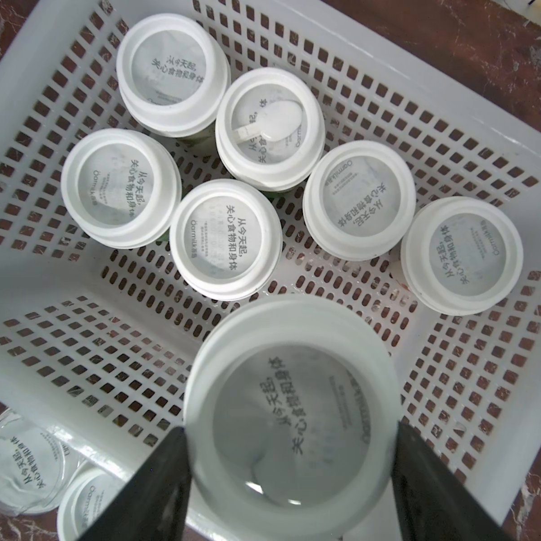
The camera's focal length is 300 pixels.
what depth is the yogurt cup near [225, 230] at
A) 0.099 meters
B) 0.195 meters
B
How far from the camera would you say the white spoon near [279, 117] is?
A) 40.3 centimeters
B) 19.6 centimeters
B
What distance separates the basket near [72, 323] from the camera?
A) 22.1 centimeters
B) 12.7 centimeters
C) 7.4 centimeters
A
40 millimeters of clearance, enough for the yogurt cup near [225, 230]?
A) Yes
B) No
B
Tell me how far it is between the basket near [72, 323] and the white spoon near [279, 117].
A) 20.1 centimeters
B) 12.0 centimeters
A
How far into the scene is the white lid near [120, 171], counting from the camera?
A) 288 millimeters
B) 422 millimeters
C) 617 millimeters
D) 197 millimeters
D
